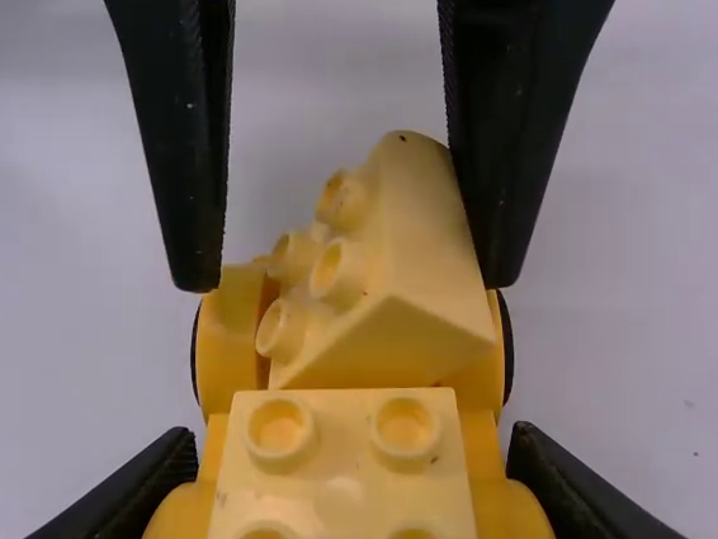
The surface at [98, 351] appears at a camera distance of 5 inches.
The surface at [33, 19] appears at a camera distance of 12 inches.
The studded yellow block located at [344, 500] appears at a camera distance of 2 inches.
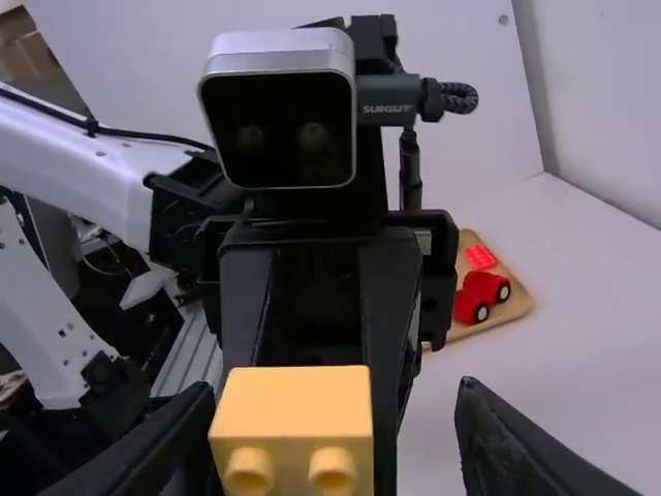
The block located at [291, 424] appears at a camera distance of 3 inches.
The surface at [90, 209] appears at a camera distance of 10 inches.
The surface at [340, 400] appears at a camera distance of 3 inches.
